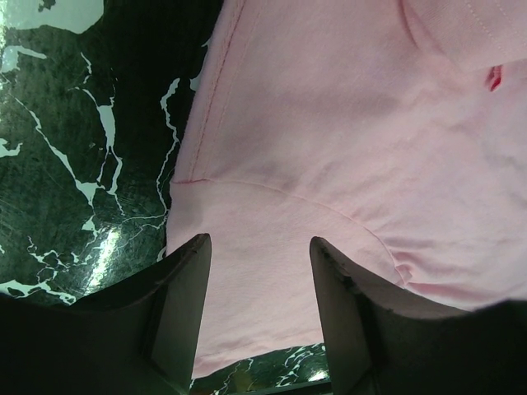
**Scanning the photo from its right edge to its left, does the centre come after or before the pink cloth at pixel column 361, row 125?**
after

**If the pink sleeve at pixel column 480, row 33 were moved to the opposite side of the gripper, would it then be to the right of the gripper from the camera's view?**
no

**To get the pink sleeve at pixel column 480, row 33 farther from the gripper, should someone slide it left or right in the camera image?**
right

